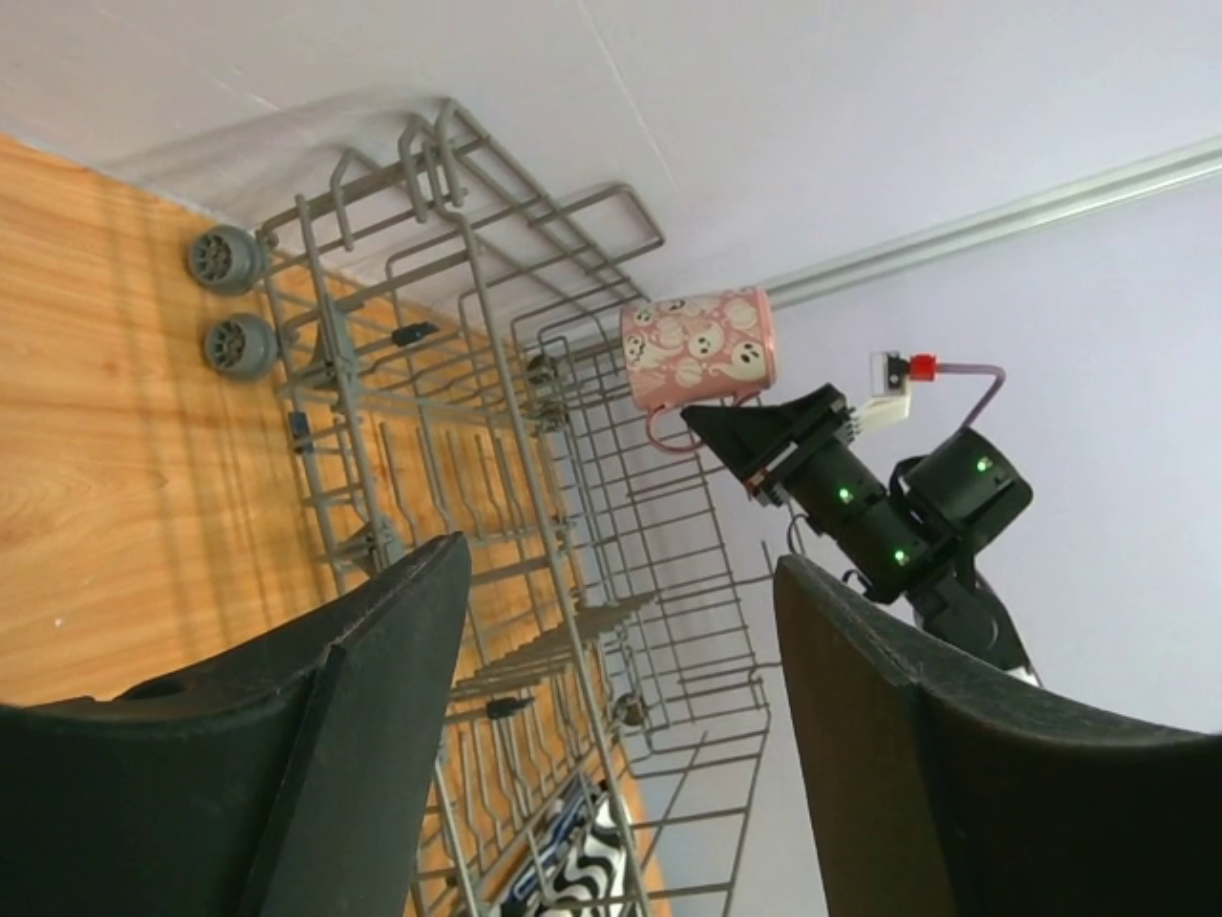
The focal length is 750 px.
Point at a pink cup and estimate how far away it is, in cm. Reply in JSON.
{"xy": [697, 348], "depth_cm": 58.7}
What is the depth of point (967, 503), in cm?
51.2
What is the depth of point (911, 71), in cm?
45.6
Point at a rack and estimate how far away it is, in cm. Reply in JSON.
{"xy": [579, 774], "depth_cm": 65.7}
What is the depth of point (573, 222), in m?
0.544
